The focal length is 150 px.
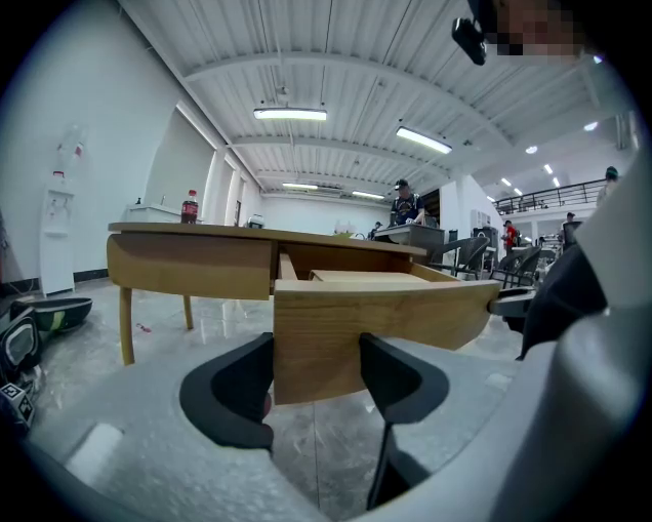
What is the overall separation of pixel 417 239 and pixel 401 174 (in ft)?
12.933

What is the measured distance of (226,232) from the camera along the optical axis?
0.225 m

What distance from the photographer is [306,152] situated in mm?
3521

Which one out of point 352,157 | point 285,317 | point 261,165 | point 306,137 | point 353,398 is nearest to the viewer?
point 285,317

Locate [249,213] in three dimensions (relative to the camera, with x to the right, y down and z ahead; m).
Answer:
(-2.680, -1.661, 4.972)

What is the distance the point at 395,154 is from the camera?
10.172 feet

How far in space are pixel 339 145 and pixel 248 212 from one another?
3.680 metres

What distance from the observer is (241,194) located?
14.530 ft

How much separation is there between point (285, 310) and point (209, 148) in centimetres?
419.1

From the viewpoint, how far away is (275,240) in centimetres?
27.3

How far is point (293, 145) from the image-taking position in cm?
286.7

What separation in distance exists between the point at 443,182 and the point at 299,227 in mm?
5005

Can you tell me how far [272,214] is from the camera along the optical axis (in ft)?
18.472

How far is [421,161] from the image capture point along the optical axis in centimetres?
318.4

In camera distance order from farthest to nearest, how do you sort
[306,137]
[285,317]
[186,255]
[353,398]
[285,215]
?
[285,215], [306,137], [353,398], [186,255], [285,317]

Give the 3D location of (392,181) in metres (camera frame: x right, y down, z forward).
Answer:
(2.230, -2.678, 4.635)

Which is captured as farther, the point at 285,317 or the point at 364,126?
the point at 364,126

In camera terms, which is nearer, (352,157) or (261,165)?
(352,157)

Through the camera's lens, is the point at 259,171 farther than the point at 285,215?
No

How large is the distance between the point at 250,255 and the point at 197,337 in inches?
25.16

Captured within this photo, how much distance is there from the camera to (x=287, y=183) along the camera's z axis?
4.899 m

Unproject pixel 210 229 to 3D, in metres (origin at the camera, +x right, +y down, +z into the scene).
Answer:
(-0.190, -0.052, 0.217)

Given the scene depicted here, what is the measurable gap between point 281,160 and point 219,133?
6.104 feet
